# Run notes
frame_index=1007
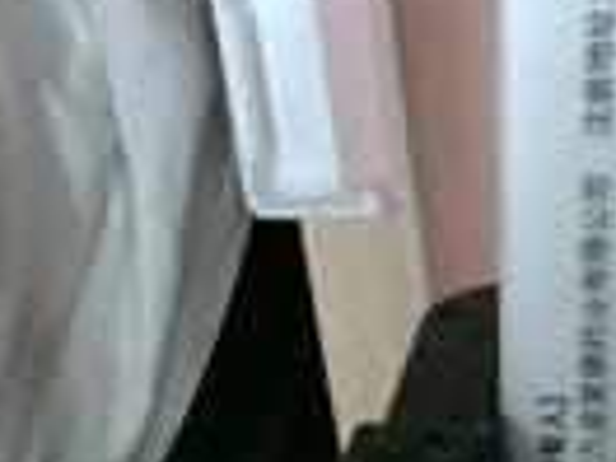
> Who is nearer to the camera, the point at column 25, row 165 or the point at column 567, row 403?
the point at column 567, row 403
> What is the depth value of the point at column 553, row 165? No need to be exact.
7 centimetres
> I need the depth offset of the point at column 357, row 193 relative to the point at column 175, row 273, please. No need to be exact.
-18 centimetres
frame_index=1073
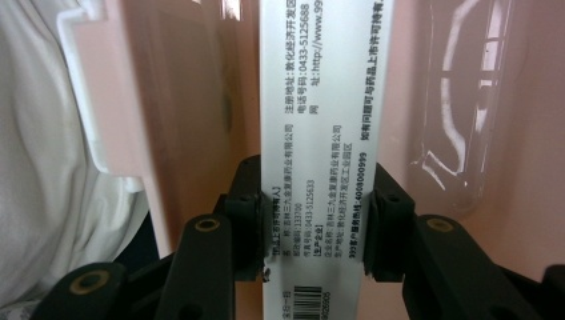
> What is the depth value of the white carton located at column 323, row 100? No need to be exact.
7 centimetres
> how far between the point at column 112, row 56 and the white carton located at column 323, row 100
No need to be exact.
5 centimetres
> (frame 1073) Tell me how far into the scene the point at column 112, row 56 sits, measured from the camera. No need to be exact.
6 centimetres
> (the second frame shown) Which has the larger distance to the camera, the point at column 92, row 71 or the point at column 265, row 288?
the point at column 265, row 288
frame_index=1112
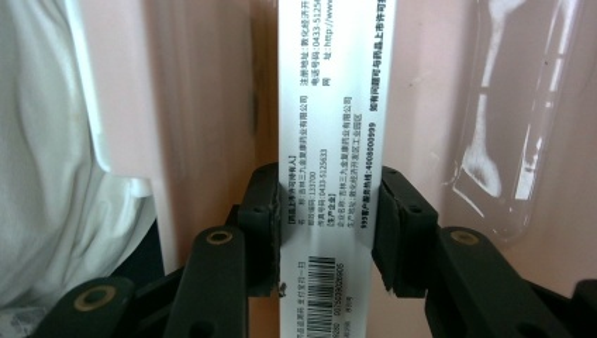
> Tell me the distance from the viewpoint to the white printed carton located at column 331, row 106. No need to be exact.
7 centimetres
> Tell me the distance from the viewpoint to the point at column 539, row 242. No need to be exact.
18 centimetres
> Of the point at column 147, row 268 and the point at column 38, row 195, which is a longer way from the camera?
the point at column 147, row 268
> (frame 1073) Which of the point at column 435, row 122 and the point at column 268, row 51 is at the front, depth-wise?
the point at column 268, row 51
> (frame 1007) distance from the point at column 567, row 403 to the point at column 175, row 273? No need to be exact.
27 centimetres
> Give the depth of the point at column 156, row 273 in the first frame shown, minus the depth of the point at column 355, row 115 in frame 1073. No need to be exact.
26 centimetres
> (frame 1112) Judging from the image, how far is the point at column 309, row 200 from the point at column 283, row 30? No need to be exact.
4 centimetres
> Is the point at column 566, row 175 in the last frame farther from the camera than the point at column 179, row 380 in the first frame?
nope
